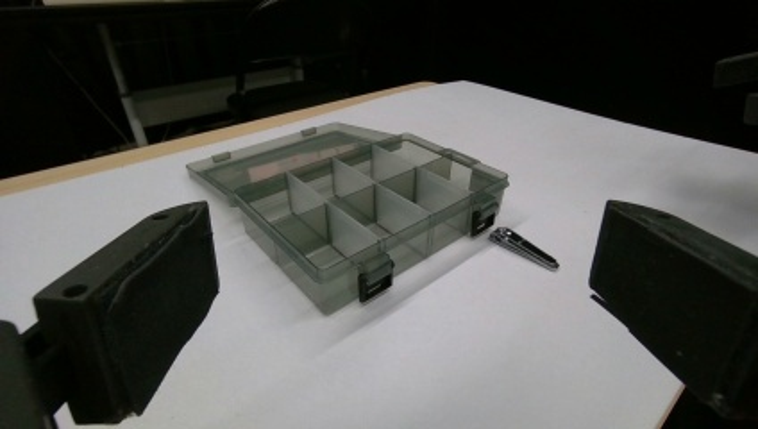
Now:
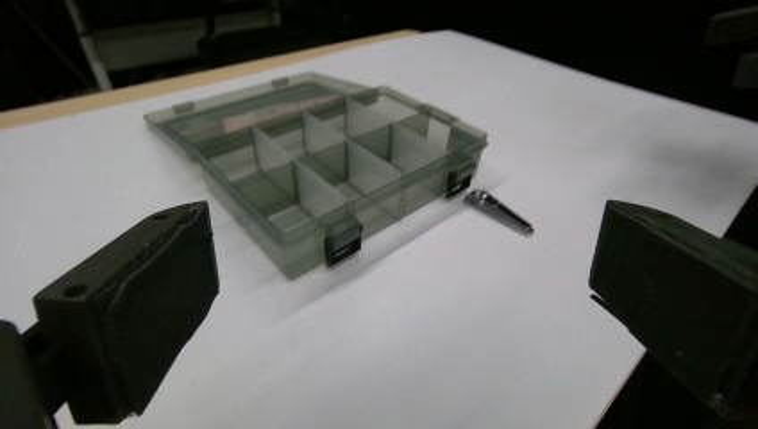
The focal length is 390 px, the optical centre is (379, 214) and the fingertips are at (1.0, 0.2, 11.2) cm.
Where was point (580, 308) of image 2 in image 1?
[610, 341]
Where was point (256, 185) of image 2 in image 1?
[291, 226]
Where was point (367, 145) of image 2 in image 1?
[393, 188]
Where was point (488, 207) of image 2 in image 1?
[513, 244]
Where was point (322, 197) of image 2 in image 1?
[354, 236]
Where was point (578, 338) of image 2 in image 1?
[610, 372]
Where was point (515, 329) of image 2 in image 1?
[546, 363]
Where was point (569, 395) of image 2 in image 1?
out of view
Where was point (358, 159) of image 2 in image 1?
[386, 201]
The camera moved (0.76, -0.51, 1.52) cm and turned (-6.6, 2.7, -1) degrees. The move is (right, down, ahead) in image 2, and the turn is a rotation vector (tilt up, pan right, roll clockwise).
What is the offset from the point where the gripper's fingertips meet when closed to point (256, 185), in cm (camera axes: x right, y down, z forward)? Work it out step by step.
Same point in image 1: (291, 226)
Lens distortion: small, but the parallax is too slight for a reliable depth
Depth by eye ≈ 26.5 cm
Right of the camera = (x - centre x) * depth / focal length = (256 - 379) * 26.5 / 390 = -8.4 cm
Down from the camera = (y - centre y) * depth / focal length = (185 - 214) * 26.5 / 390 = -2.0 cm
From the fingertips = (right, down, depth) - fingertips = (-8.4, -2.0, 26.5) - (1.0, 0.2, 11.2) = (-9.4, -2.2, 15.3) cm
Between the fingers? no
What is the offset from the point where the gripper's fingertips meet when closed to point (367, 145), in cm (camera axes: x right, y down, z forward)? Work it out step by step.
Same point in image 1: (393, 188)
Lens distortion: small
Corrected for the turn = (393, 188) rotated by (6.6, -2.7, 1) degrees = (376, 142)
Parallax in x = 376 - 367 = 9 px, too small to triangulate
Depth by eye ≈ 32.1 cm
Right of the camera = (x - centre x) * depth / focal length = (367 - 379) * 32.1 / 390 = -1.0 cm
Down from the camera = (y - centre y) * depth / focal length = (145 - 214) * 32.1 / 390 = -5.7 cm
From the fingertips = (right, down, depth) - fingertips = (-1.0, -5.7, 32.1) - (1.0, 0.2, 11.2) = (-2.0, -5.9, 20.9) cm
Between the fingers? no
